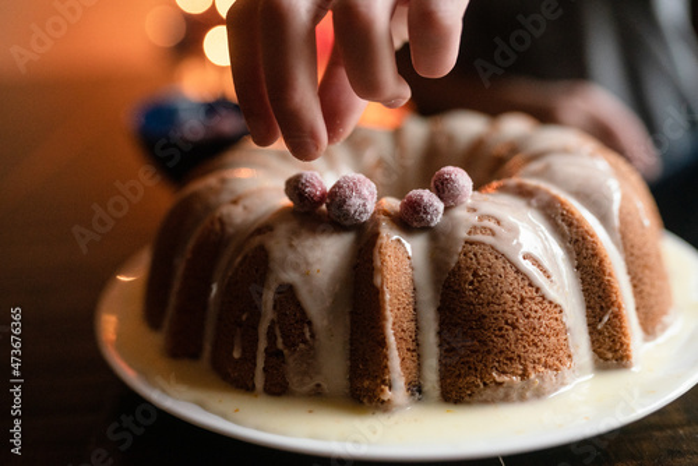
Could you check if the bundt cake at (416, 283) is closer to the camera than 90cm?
yes
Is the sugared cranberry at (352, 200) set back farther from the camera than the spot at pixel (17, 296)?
no
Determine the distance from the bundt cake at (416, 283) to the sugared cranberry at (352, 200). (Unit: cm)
I'd say 4.4cm.
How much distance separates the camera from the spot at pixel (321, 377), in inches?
The depth is 17.6in.
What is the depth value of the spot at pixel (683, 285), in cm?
It's roughly 53.3cm from the lens.
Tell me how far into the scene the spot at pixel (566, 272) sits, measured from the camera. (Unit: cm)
Close to 46.1cm.
